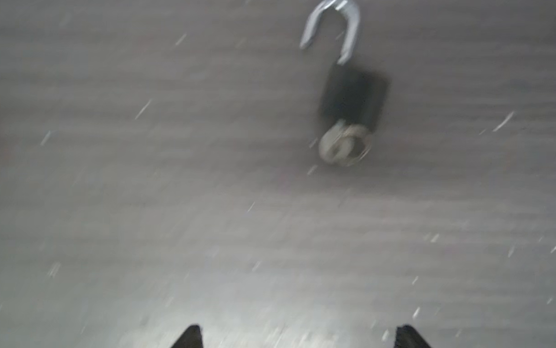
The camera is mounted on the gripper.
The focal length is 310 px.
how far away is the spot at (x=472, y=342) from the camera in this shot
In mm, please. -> The range from the camera to the spot at (x=472, y=342) is 170 millimeters.
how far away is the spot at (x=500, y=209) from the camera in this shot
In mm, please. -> The range from the camera to the spot at (x=500, y=209) is 165 millimeters.
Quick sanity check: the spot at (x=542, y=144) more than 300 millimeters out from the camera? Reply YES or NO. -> NO
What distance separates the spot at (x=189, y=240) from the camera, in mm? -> The spot at (x=189, y=240) appears at a camera distance of 181 millimeters.
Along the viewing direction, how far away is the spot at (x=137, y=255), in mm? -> The camera's distance to the spot at (x=137, y=255) comes out to 184 millimeters.
